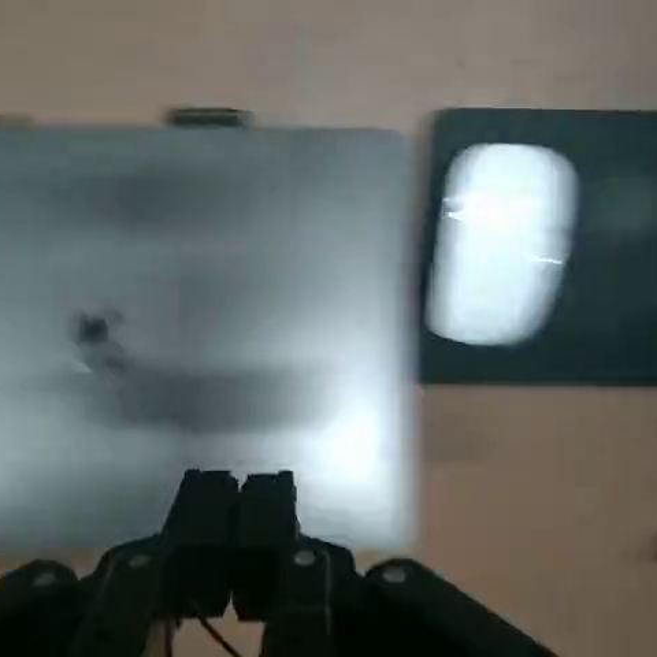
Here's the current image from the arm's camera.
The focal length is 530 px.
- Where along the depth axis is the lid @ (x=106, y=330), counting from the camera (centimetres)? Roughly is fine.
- about 26 cm
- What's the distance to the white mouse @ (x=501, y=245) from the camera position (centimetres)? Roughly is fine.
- about 29 cm
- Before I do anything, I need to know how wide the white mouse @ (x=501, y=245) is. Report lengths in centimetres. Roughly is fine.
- about 8 cm
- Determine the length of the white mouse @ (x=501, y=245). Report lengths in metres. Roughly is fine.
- about 0.12 m
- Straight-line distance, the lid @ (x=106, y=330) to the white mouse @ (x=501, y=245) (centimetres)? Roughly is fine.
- about 22 cm
